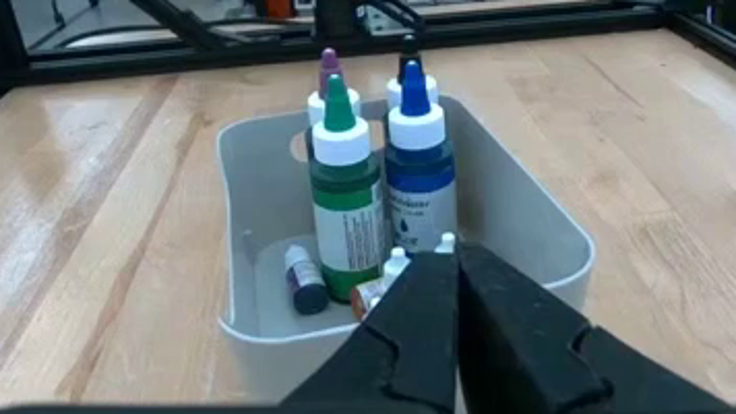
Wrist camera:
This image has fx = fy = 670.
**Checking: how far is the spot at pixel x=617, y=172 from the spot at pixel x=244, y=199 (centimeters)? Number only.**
25.4

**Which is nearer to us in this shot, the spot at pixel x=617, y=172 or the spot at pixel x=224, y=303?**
spot at pixel x=224, y=303

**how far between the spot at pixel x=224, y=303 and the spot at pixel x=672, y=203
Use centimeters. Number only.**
28.1

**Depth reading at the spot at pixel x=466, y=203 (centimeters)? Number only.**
37.5

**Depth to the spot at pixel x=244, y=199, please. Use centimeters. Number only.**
39.1

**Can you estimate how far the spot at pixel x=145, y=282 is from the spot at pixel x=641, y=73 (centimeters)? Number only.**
47.5

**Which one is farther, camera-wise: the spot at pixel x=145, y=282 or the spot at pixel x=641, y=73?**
spot at pixel x=641, y=73

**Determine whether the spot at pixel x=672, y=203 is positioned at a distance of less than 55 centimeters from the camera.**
Yes

